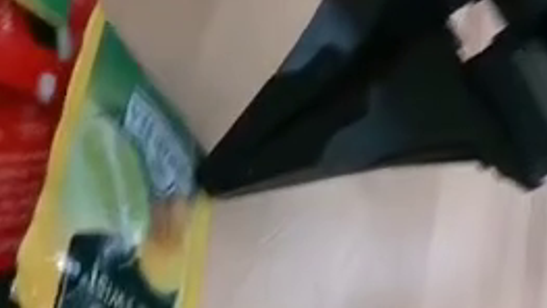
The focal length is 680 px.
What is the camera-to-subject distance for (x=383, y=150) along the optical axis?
160mm

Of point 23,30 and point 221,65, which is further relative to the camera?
point 221,65

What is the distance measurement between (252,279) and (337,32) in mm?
75

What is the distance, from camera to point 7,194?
132 millimetres

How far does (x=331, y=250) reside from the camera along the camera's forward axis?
239 mm

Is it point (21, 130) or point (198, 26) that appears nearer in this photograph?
point (21, 130)

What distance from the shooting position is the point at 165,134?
16.8cm

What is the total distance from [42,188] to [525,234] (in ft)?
1.09

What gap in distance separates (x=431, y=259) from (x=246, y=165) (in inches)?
5.93

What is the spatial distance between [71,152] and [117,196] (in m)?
0.01

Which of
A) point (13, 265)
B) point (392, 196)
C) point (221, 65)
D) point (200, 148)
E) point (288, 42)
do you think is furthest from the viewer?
point (392, 196)

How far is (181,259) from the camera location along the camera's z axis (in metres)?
0.17

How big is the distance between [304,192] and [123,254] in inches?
3.90

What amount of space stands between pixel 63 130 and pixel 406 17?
7.8 centimetres

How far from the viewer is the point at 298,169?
0.17 metres

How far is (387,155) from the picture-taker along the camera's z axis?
16.0 centimetres

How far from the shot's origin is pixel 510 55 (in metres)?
0.15

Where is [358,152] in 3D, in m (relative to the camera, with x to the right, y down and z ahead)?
(0.018, 0.000, 0.162)

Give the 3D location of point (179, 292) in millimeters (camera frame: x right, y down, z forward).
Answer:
(-23, 34, 164)

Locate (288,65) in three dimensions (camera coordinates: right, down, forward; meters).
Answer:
(0.002, -0.021, 0.172)

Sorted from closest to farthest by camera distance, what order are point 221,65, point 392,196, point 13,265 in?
1. point 13,265
2. point 221,65
3. point 392,196

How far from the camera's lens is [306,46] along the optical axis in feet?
0.56

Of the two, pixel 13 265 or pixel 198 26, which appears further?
pixel 198 26
